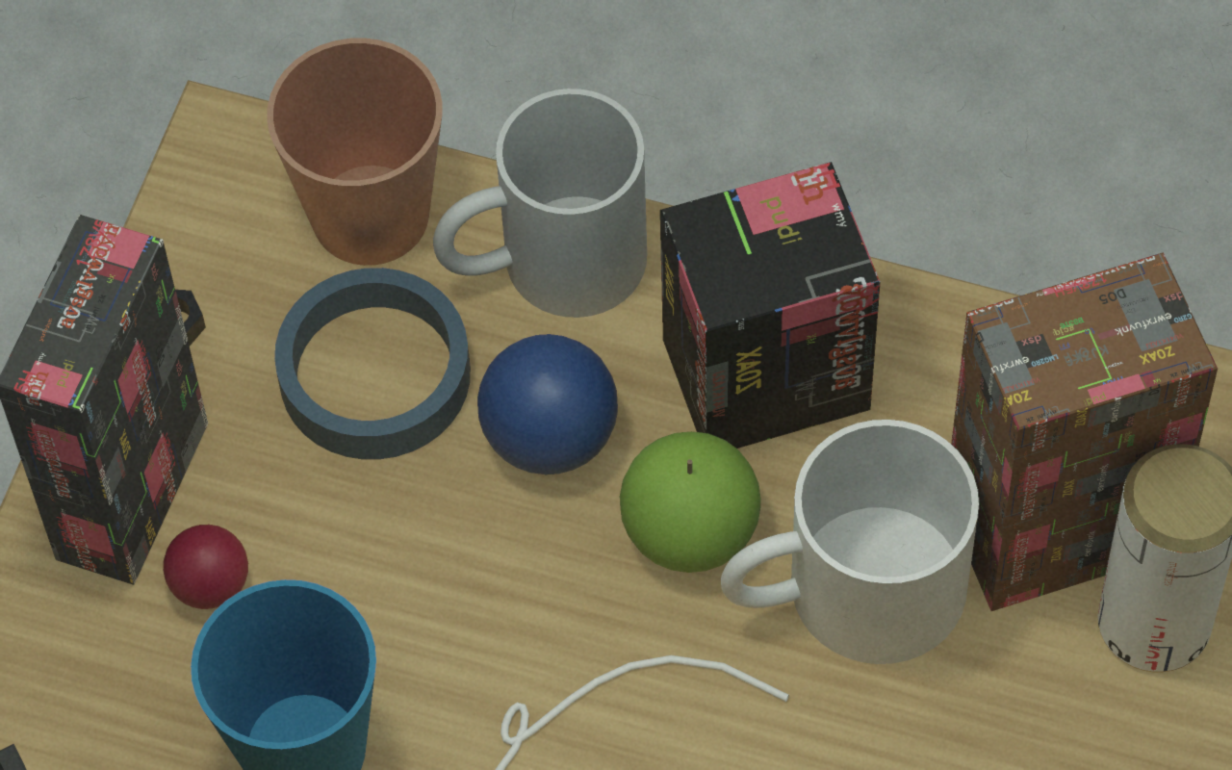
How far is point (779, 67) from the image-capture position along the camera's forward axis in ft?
9.14

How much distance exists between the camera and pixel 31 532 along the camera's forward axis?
5.933ft

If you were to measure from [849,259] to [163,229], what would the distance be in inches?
14.53

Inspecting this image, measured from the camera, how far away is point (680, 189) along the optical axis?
107.78 inches

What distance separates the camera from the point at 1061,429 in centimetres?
163.1

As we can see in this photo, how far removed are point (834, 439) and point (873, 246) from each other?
1.00m

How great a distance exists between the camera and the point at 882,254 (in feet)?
8.88

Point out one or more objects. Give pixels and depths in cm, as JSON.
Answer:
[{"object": "ball", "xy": [547, 404], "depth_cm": 176.4}]

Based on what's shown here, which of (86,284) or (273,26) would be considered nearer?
(86,284)

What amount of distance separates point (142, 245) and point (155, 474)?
5.53 inches

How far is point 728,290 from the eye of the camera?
1721mm

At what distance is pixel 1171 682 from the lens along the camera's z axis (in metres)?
1.76

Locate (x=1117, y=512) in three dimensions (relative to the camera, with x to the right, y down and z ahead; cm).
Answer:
(22.8, 5.8, 172.6)

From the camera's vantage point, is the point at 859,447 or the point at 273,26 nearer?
the point at 859,447

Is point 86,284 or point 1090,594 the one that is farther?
point 1090,594

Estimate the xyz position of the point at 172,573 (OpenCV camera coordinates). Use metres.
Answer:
(-0.206, 0.087, 1.761)

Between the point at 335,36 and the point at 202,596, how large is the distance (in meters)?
1.11

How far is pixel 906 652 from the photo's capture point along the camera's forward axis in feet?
5.76
